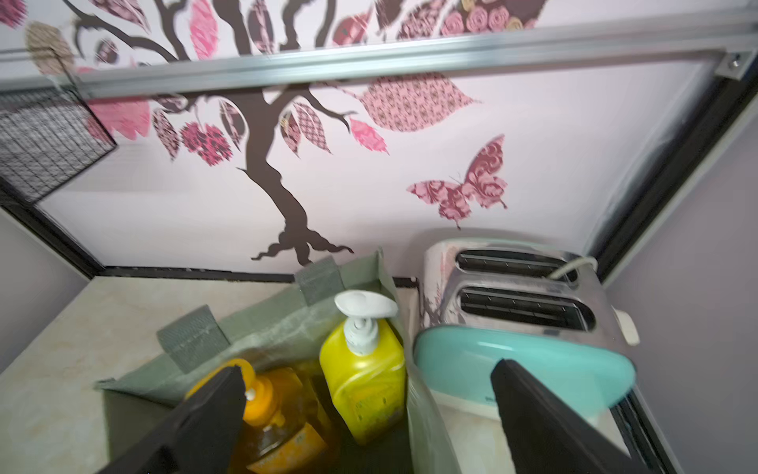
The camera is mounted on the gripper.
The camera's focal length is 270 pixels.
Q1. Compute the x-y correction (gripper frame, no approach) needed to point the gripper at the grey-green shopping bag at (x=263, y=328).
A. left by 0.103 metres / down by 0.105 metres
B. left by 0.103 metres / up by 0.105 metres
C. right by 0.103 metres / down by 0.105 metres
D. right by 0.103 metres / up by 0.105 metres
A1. A

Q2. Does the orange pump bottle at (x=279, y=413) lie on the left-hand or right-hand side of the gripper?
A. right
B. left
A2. B

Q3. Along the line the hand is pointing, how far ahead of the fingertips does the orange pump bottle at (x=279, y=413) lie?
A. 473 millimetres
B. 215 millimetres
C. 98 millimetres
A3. C

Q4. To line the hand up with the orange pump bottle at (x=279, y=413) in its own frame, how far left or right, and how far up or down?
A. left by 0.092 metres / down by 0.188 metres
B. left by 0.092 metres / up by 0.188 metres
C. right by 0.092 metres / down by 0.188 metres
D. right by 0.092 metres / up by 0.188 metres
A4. A

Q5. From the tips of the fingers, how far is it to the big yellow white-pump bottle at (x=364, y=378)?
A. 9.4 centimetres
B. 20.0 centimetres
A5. B

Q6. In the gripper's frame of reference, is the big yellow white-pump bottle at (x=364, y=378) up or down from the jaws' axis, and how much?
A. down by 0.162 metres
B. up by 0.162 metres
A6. A

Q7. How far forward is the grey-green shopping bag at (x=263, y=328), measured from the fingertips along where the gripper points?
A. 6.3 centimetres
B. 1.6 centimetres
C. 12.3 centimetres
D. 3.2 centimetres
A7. C

